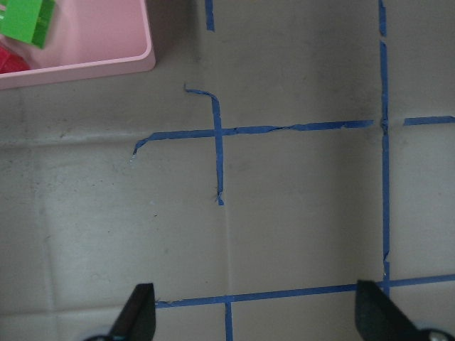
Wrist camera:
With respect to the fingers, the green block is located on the left.
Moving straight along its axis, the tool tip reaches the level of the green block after 24.9 cm.
